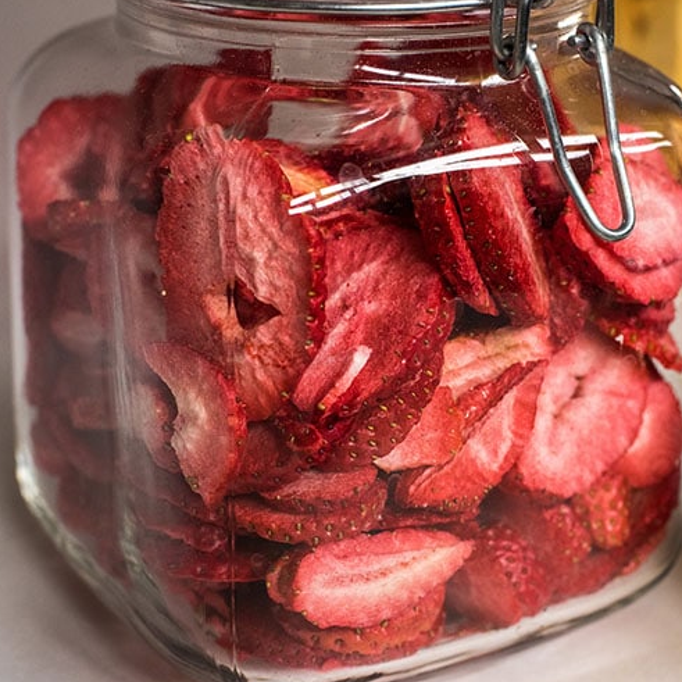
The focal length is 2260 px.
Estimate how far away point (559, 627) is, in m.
0.35
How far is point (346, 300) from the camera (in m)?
0.32
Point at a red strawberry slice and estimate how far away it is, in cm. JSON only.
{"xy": [238, 264], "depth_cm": 31.9}
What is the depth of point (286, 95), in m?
0.33
